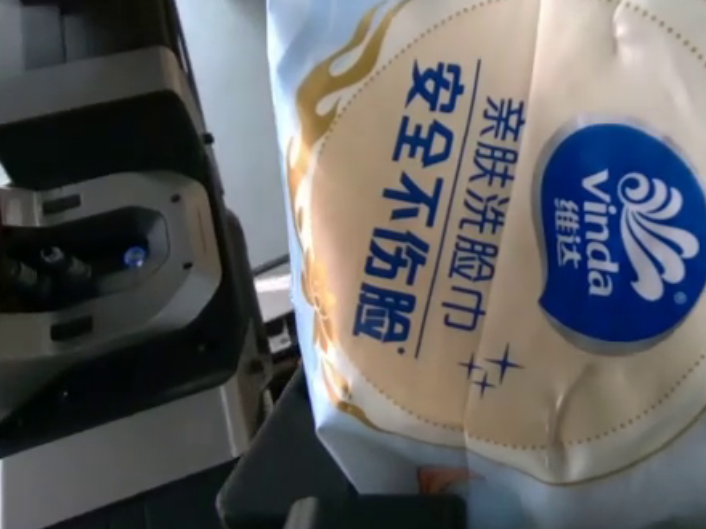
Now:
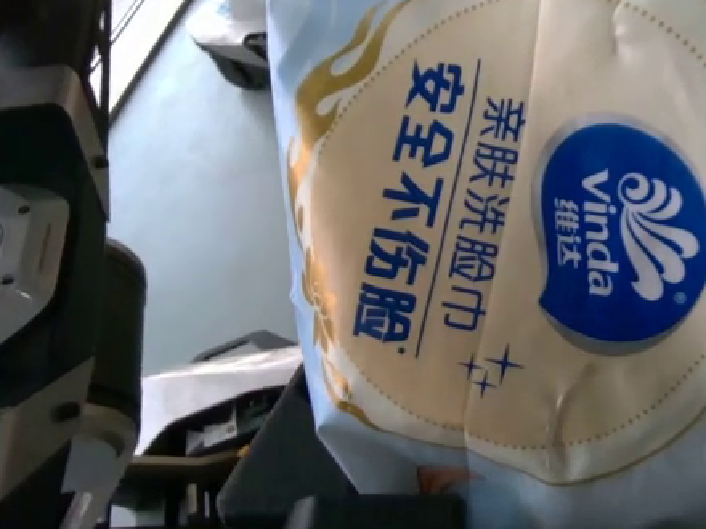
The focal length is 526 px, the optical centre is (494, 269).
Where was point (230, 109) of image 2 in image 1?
[213, 10]
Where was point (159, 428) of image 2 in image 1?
hidden
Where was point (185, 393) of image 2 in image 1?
hidden
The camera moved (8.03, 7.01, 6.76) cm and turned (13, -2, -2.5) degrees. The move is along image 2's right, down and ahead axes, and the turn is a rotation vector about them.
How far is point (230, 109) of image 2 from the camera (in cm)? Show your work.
In image 1: (213, 10)
Lens distortion: small
Corrected for the turn = (213, 10) rotated by (-13, 2, 2.5) degrees = (265, 138)
Disparity in x = 265 − 230 = 35 px
Pixels from centre = 265 − 494 = -229 px
Depth = (focal length × move right − pixels from centre × move ahead) / disparity = (526 × 8.03 − (-229) × 6.76) / 35 = (4223.78 − (-1548.04)) / 35 = 5771.82 / 35 = 164.9 cm
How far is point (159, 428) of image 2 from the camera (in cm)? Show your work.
In image 1: hidden, so can't triangulate
Estimated depth ≈ 89.9 cm
